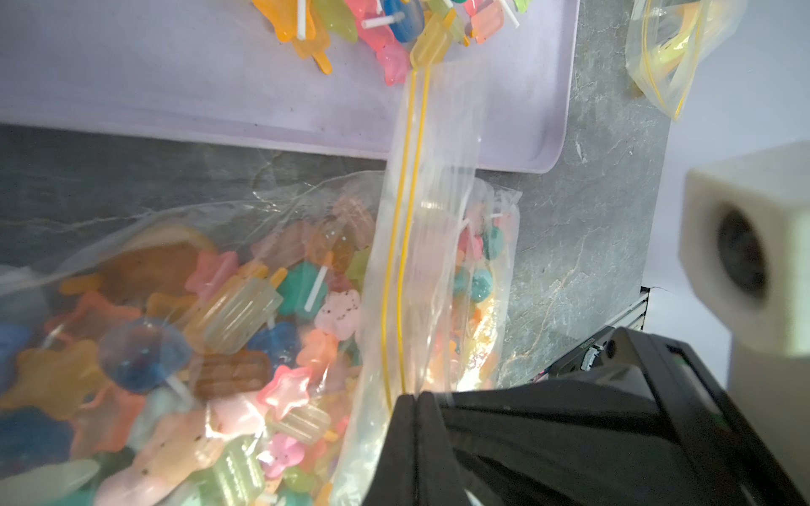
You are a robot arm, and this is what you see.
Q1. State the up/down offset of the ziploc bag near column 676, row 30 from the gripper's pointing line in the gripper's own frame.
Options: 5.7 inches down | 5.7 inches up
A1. 5.7 inches up

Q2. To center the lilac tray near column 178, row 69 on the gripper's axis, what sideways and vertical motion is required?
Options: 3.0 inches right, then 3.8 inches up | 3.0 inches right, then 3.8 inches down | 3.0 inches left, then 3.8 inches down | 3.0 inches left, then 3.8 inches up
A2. 3.0 inches left, then 3.8 inches up

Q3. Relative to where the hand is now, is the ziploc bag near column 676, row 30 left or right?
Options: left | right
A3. right

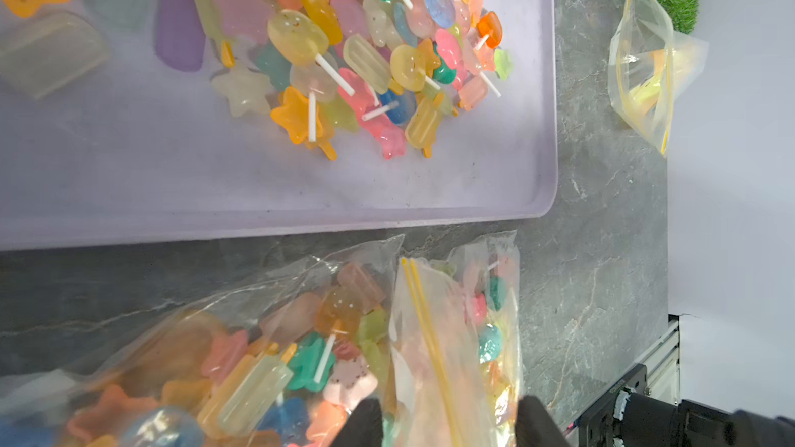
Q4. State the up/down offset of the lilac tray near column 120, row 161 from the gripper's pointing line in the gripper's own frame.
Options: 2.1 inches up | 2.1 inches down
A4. 2.1 inches up

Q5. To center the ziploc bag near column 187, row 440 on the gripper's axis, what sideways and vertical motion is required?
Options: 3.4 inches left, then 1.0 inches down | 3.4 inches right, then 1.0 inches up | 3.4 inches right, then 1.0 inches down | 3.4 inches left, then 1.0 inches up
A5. 3.4 inches left, then 1.0 inches down

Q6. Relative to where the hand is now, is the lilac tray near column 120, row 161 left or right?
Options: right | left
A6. left

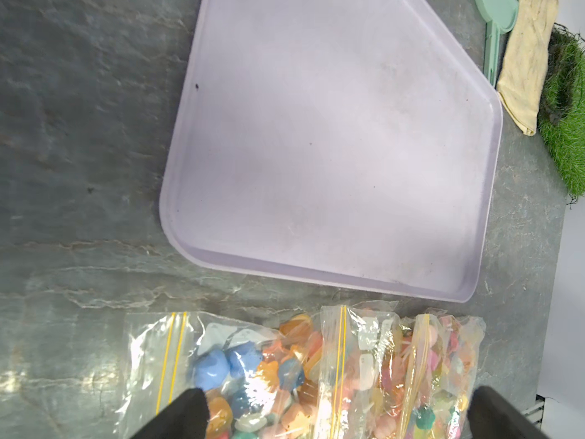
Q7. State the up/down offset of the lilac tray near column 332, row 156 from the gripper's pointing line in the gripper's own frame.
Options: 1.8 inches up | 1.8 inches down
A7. 1.8 inches up

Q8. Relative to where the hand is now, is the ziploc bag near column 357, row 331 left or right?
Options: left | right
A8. right

